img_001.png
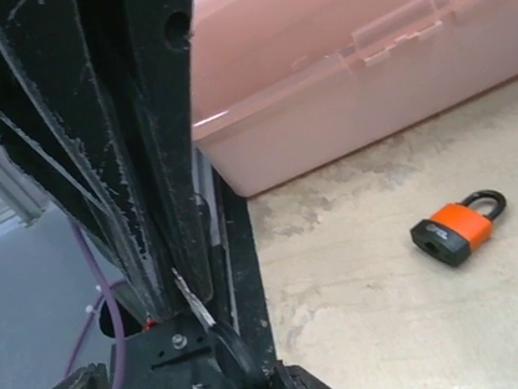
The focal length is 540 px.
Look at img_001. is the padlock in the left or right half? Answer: Right
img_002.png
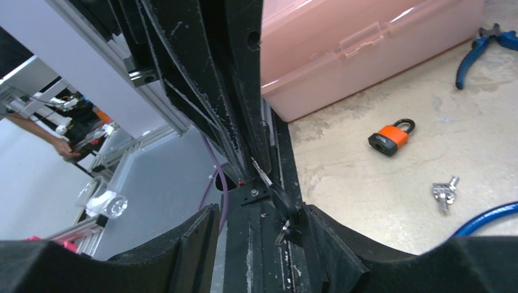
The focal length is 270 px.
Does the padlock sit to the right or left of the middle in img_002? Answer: Right
